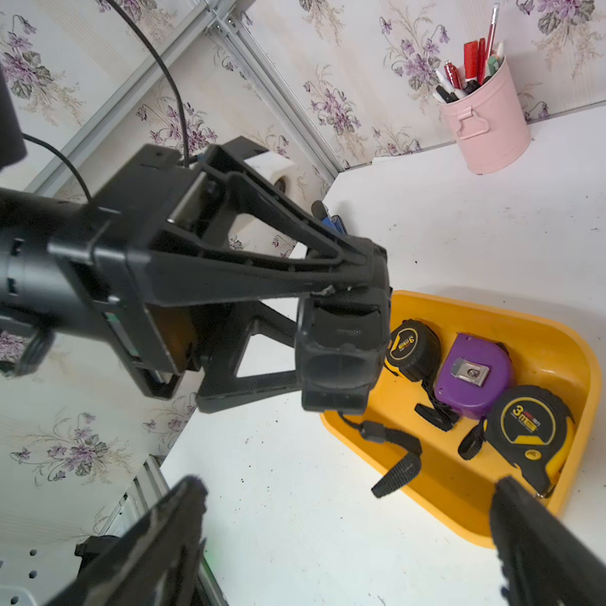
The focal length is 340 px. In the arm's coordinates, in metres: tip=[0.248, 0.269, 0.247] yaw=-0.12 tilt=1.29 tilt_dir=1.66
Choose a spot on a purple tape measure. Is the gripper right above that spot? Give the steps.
Purple tape measure: at (473, 374)
Going straight down, the gripper lands at: (550, 588)
Offset right in the picture: about -0.002 m
Offset up in the picture: about 0.144 m
Picture right, in the arm's axes = (cos(yaw), sin(yaw)) = (cos(-0.12), sin(-0.12)) = (0.993, -0.120)
Picture up, in the arm's axes = (-sin(yaw), cos(yaw)) = (0.120, 0.993)
Move = offset right * picture right + offset up * picture up = -0.002 * (0.993, -0.120) + 0.144 * (0.120, 0.993) = (0.015, 0.143) m
New position = tip + move = (0.248, 0.269) + (0.015, 0.143) = (0.263, 0.412) m
Distance to move = sqrt(0.015^2 + 0.143^2) = 0.144 m
Lined up (within 0.02 m)? 0.144 >= 0.02, so no
